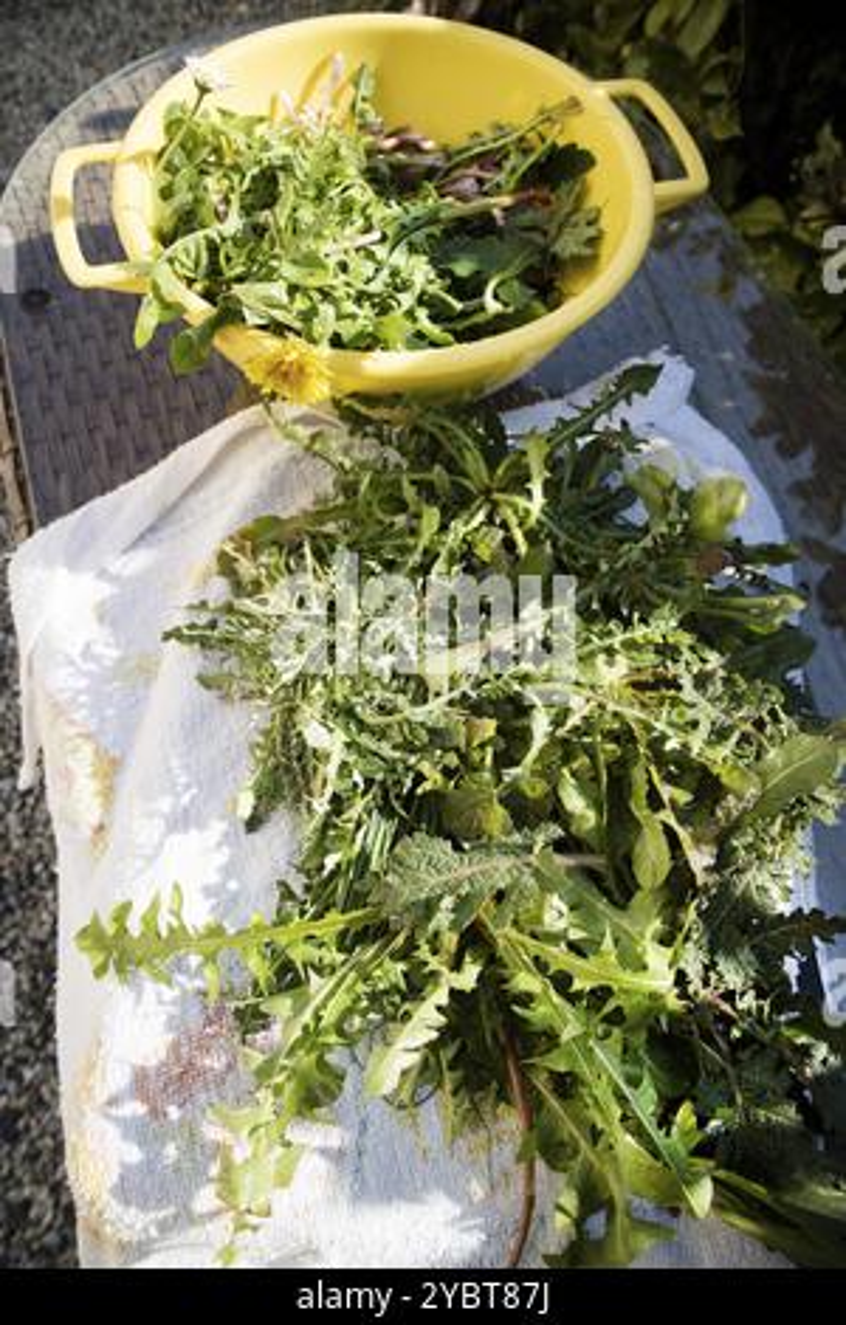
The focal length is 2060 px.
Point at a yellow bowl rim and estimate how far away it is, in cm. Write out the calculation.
Location: (407, 356)
Endpoints: (119, 153), (638, 260)
Size in pixels = sqrt((638 - 119)^2 + (260 - 153)^2) = 530 px
Real size ≈ 26.9 cm
Distance from the camera = focal length * real size / size in pixels = 2060 * 26.9 / 530 = 104.6 cm
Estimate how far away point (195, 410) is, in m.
1.221
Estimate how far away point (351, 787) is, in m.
0.964
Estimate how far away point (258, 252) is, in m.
1.057
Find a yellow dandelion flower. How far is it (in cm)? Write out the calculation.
Location: (289, 370)
Endpoints: (255, 350), (328, 390)
Size in pixels = sqrt((328 - 255)^2 + (390 - 350)^2) = 83 px
Real size ≈ 4.1 cm
Distance from the camera = focal length * real size / size in pixels = 2060 * 4.1 / 83 = 101.8 cm
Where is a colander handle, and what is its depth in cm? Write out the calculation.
Location: (69, 224)
Endpoints: (69, 148), (100, 288)
Size in pixels = sqrt((100 - 69)^2 + (288 - 148)^2) = 143 px
Real size ≈ 7.4 cm
Distance from the camera = focal length * real size / size in pixels = 2060 * 7.4 / 143 = 106.6 cm
